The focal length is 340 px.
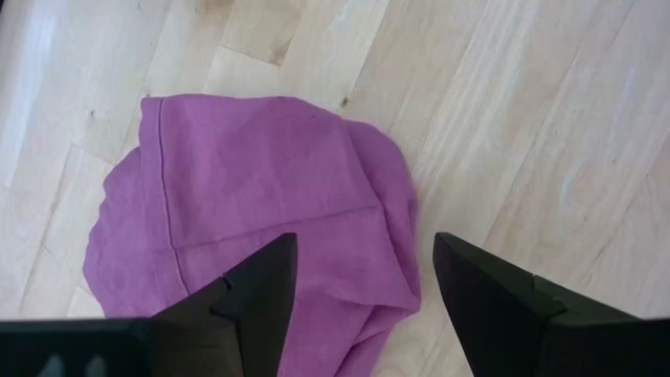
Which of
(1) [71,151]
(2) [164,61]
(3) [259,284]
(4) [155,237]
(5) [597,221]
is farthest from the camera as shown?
(1) [71,151]

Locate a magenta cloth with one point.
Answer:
(251, 246)

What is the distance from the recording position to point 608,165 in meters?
0.153

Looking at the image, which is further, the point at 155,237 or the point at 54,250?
the point at 54,250

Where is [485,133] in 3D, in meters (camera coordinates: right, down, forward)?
(0.073, -0.029, 0.168)

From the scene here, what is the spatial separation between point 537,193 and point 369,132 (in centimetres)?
8.6

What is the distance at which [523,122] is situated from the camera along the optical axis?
163mm

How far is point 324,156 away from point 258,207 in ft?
0.140

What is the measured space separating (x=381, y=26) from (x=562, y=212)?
0.131 m

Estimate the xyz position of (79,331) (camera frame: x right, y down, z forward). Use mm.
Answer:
(-27, 14, 34)

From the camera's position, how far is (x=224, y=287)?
0.225 feet

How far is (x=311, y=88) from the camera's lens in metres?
0.195

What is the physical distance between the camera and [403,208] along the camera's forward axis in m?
0.160

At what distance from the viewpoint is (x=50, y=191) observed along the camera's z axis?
256 millimetres

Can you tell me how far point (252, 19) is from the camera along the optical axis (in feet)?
0.678

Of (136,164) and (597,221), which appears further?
(136,164)

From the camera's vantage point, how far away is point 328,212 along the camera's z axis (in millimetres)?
164

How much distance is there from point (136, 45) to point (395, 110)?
0.187 metres
